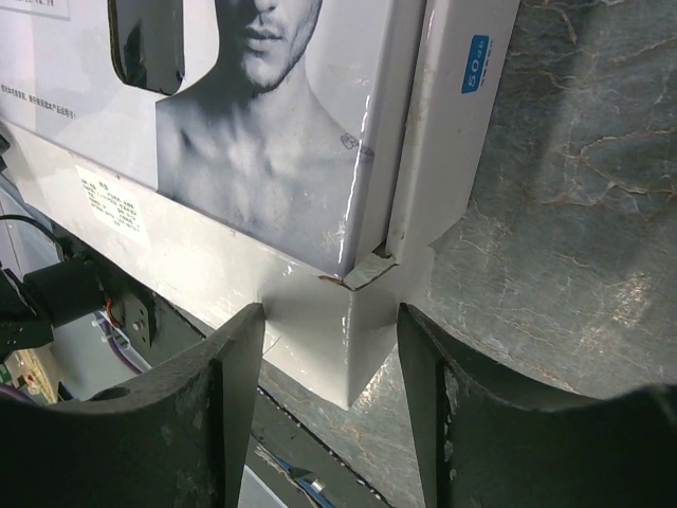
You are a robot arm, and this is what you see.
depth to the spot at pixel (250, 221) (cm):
13
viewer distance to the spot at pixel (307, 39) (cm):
10
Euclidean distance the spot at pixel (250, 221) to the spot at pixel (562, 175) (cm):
11
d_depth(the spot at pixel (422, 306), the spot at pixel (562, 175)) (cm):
6
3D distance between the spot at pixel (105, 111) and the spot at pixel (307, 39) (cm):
11
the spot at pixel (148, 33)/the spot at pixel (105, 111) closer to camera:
spot at pixel (148, 33)
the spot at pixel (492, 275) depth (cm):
18
